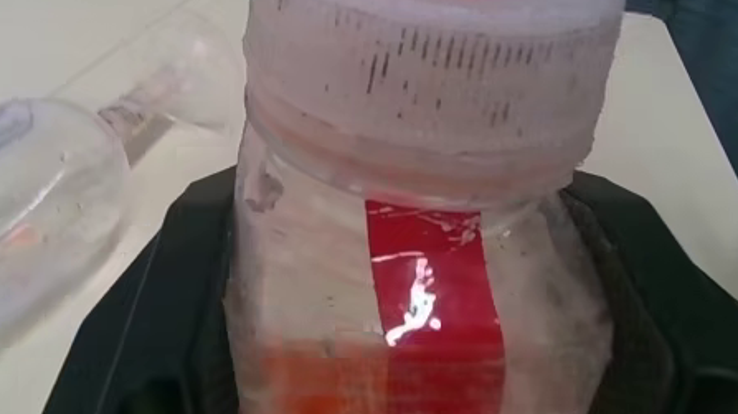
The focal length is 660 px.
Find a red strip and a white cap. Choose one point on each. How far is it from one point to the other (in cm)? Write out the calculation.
Red strip: pixel (439, 319), depth ~ 6.2 cm
White cap: pixel (476, 86), depth ~ 5.8 cm
Gap in the image plane ~ 2.2 cm
Depth gap = 6.2 - 5.8 = 0.4 cm
Straight-line distance = sqrt(gap in the image plane**2 + depth gap**2) = sqrt(2.2**2 + 0.4**2) = 2.2 cm
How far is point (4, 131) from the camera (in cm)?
28.9
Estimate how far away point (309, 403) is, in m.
0.06
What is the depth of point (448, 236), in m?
0.07
